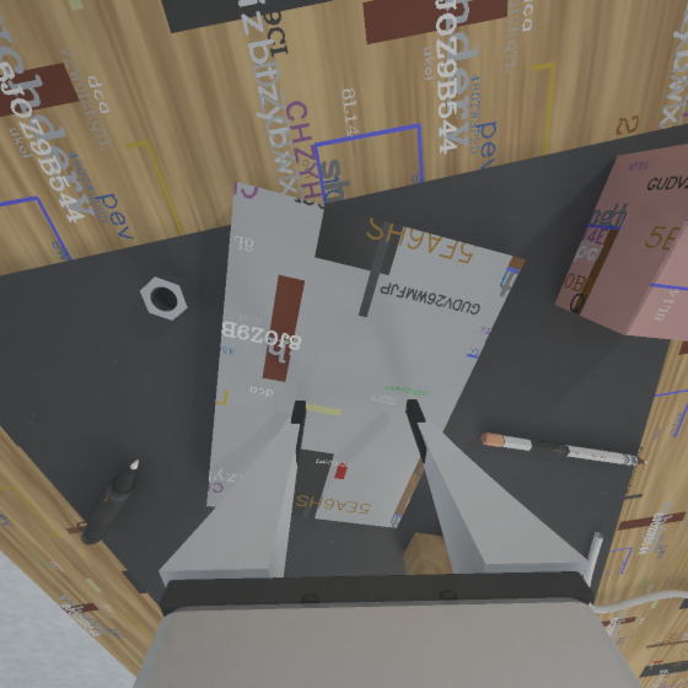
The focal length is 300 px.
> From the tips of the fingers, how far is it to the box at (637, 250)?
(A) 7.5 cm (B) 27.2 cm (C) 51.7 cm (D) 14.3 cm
(D)
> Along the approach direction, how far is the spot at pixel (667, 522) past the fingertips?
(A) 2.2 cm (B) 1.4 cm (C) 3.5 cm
(C)
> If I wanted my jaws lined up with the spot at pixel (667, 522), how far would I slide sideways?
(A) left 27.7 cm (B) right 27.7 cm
(B)
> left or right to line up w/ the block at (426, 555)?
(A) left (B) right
(B)
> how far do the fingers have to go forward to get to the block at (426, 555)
0.9 cm.
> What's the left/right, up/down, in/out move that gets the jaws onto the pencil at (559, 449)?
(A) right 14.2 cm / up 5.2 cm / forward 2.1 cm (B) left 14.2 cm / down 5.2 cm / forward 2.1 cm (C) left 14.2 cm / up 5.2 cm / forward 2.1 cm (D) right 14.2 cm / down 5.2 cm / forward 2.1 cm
(D)
